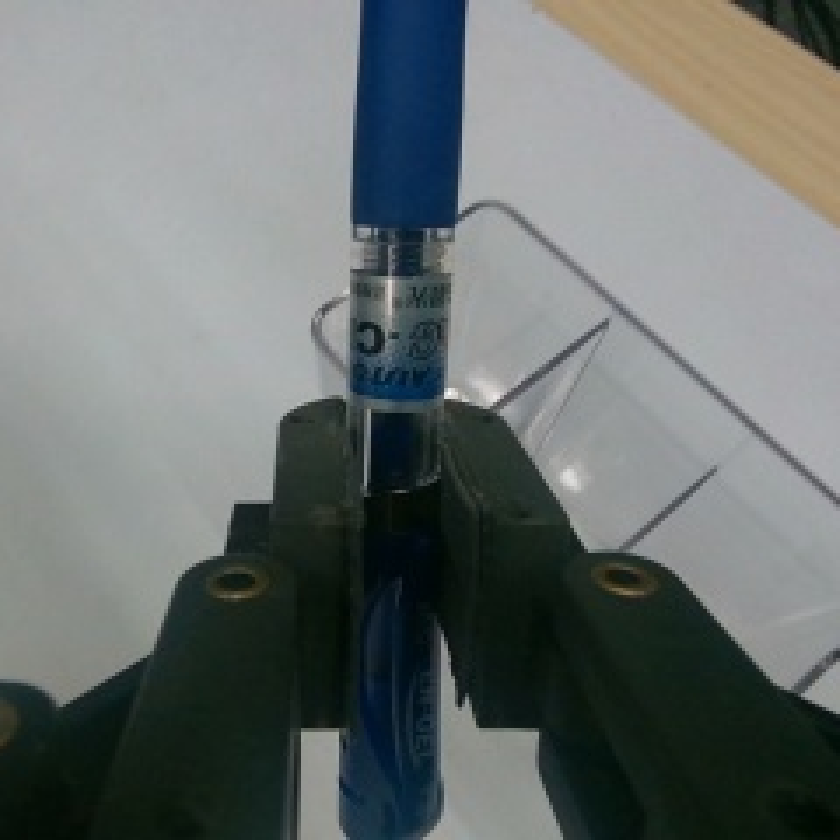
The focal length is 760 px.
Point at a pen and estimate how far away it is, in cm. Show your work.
Pixel: (404, 211)
Edge pixels: (350, 418), (438, 420)
Span in the image = sqrt((438 - 350)^2 + (420 - 418)^2) = 88 px
Physical span: about 1.1 cm
Depth = focal length * physical span / span in the image = 760 * 1.1 / 88 = 9.5 cm
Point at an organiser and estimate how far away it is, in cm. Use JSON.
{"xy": [698, 474], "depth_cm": 26.2}
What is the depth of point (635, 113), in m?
0.333
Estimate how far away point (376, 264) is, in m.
0.090
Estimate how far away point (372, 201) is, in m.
0.089
